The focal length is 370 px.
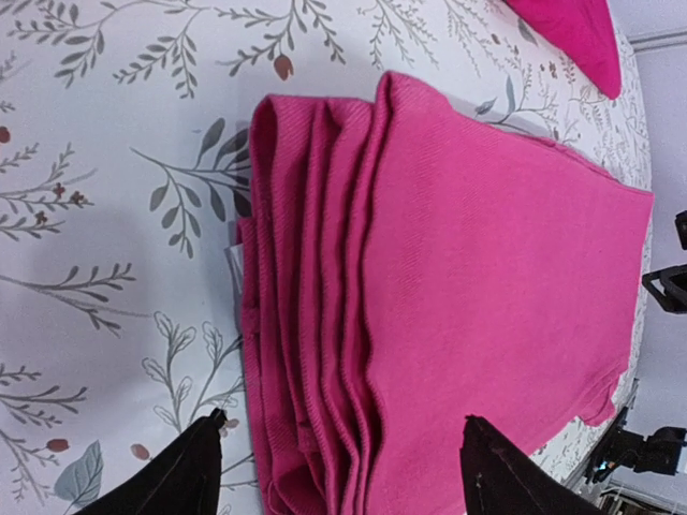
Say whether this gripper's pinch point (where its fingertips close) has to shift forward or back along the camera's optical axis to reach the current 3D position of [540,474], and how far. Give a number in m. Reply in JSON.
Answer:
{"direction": "back", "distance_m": 0.034}

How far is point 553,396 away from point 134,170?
1.007ft

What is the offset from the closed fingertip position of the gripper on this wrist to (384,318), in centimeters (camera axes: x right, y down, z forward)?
(1.5, -3.0, 2.7)

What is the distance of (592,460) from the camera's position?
0.424m

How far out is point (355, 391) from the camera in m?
0.113

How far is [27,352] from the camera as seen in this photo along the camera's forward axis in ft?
0.274

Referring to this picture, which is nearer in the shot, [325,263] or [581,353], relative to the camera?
[325,263]

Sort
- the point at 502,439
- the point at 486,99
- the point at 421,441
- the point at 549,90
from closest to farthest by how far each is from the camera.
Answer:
the point at 502,439, the point at 421,441, the point at 486,99, the point at 549,90

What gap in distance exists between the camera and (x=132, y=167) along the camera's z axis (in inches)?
3.96

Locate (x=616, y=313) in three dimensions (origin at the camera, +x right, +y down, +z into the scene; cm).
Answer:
(30.1, 6.7, 31.7)

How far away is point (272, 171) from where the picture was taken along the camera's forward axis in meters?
0.103

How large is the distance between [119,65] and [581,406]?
0.416 m

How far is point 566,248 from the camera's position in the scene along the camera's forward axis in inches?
8.62

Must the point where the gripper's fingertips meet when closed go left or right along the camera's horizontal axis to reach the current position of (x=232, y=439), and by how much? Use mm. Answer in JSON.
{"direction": "left", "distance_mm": 42}

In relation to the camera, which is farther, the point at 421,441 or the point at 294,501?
the point at 421,441

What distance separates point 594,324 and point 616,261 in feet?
0.245

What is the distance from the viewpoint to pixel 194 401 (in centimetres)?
11.6

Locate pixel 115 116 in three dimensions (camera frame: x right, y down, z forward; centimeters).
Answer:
(-7.1, -4.3, 9.6)

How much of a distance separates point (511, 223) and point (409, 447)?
0.118 metres

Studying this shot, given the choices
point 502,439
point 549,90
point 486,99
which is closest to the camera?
point 502,439

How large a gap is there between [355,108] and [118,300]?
9.4 cm

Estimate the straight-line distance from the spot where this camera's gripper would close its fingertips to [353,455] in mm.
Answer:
27

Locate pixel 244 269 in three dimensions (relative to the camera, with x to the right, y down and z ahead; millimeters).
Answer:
(-33, 6, 121)

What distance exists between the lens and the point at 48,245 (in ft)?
0.287

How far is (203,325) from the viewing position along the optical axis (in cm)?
11.7

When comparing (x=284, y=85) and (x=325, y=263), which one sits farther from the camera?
(x=284, y=85)

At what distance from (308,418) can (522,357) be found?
0.496 feet
